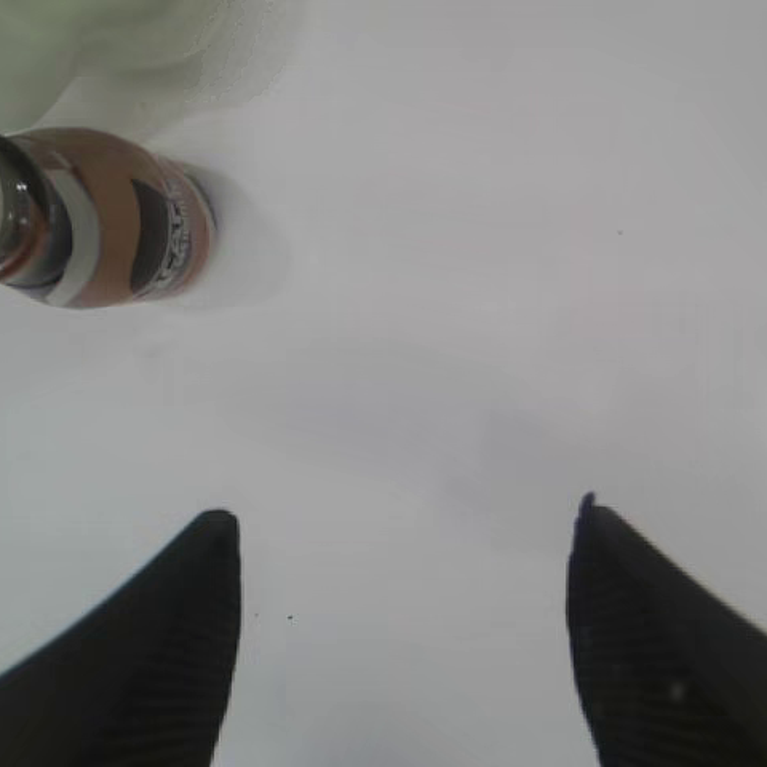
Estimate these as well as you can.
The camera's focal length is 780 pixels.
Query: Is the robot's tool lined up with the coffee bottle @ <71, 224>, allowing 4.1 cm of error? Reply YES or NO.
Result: NO.
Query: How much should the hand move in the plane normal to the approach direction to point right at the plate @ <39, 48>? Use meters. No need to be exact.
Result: You'd move 0.14 m left and 0.07 m up.
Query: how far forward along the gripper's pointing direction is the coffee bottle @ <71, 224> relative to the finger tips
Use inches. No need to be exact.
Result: That'd be 4 in.
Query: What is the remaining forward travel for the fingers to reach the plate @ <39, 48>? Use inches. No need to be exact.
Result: Something like 9 in.
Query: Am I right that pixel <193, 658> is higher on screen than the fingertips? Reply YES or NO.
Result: NO.
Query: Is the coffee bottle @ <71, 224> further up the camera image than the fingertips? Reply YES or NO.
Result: YES.
